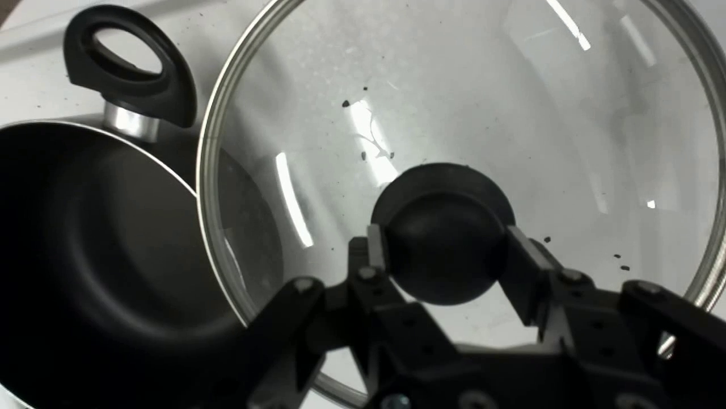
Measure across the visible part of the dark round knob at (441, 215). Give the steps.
Physical size ≈ 5.8 cm
Endpoints: (424, 165), (471, 299)
Size in pixels = √((471 − 424)² + (299 − 165)²) = 142 px
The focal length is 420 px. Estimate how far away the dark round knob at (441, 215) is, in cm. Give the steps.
Distance = focal length × physical size / size in pixels = 420 × 5.8 / 142 = 17.2 cm
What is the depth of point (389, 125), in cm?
33.0
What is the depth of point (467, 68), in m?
0.309
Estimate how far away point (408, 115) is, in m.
0.326
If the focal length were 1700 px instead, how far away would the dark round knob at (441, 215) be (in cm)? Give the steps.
Distance = focal length × physical size / size in pixels = 1700 × 5.8 / 142 = 69.4 cm
